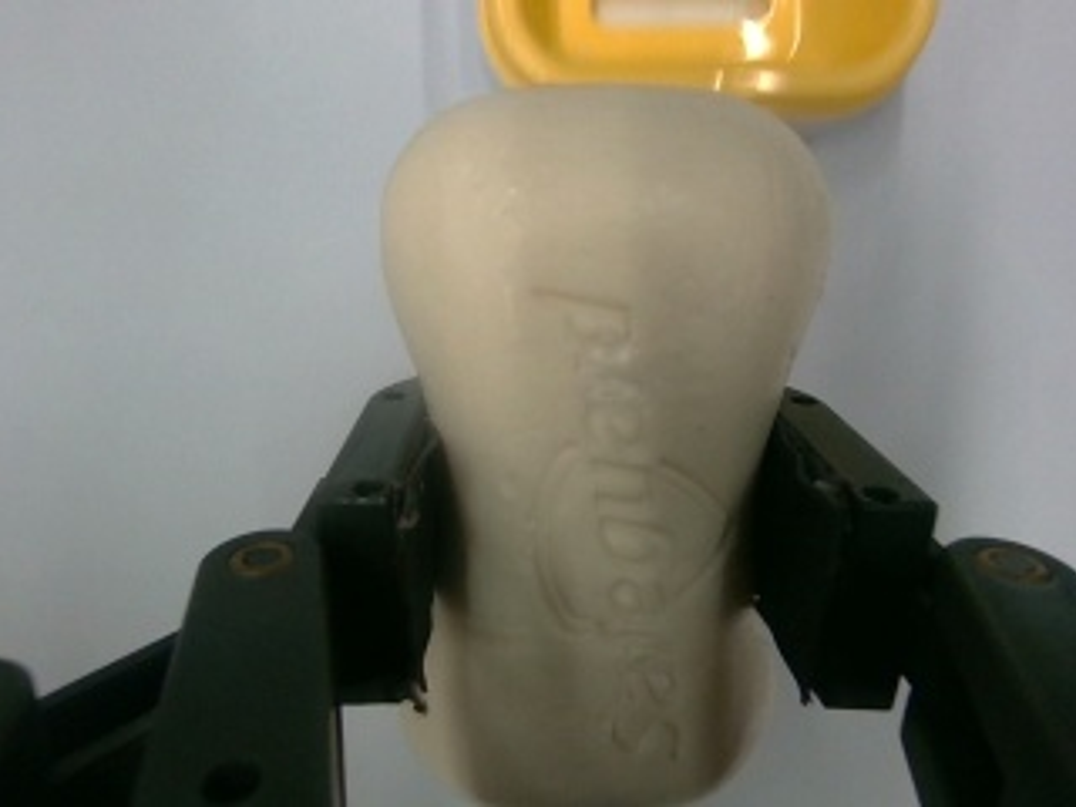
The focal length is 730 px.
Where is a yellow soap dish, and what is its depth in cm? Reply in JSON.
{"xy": [842, 58], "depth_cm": 15.8}
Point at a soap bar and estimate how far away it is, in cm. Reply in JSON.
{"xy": [610, 220], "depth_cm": 6.2}
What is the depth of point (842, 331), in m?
0.192
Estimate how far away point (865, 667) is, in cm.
7.3
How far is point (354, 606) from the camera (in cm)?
7.1
